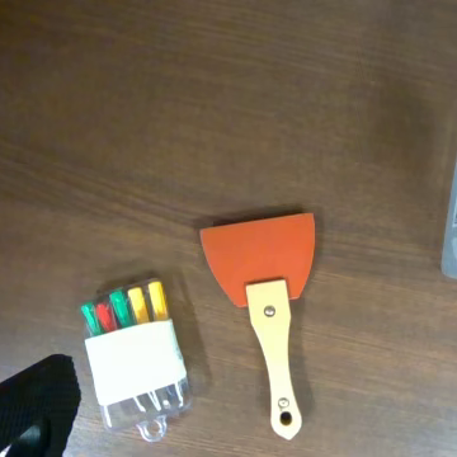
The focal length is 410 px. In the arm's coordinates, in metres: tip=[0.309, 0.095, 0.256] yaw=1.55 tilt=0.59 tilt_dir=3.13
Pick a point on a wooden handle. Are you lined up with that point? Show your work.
Wooden handle: at (267, 293)
Going straight down, the gripper lands at: (276, 310)
Gap right in the picture: about -0.008 m
Gap up in the picture: about 0.014 m
Picture right, in the arm's axes = (cos(yaw), sin(yaw)) = (cos(1.55), sin(1.55)) = (0.021, 1.000)
Picture up, in the arm's axes = (-sin(yaw), cos(yaw)) = (-1.000, 0.021)
Move = gap right * picture right + gap up * picture up = -0.008 * (0.021, 1.000) + 0.014 * (-1.000, 0.021) = (-0.014, -0.008) m
Goal = tip + move = (0.309, 0.095) + (-0.014, -0.008) = (0.295, 0.087) m
Distance to move = sqrt((-0.014)^2 + (-0.008)^2) = 0.016 m
Lined up (within 0.02 m)? 0.016 < 0.02, so yes
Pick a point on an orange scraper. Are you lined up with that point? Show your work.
Orange scraper: at (258, 251)
Going straight down, the gripper lands at: (276, 310)
Gap right in the picture: about -0.016 m
Gap up in the picture: about 0.049 m
Picture right, in the arm's axes = (cos(yaw), sin(yaw)) = (cos(1.55), sin(1.55)) = (0.021, 1.000)
Picture up, in the arm's axes = (-sin(yaw), cos(yaw)) = (-1.000, 0.021)
Move = gap right * picture right + gap up * picture up = -0.016 * (0.021, 1.000) + 0.049 * (-1.000, 0.021) = (-0.049, -0.015) m
Goal = tip + move = (0.309, 0.095) + (-0.049, -0.015) = (0.260, 0.080) m
Distance to move = sqrt((-0.049)^2 + (-0.015)^2) = 0.051 m
Lined up (within 0.02 m)? 0.051 >= 0.02, so no
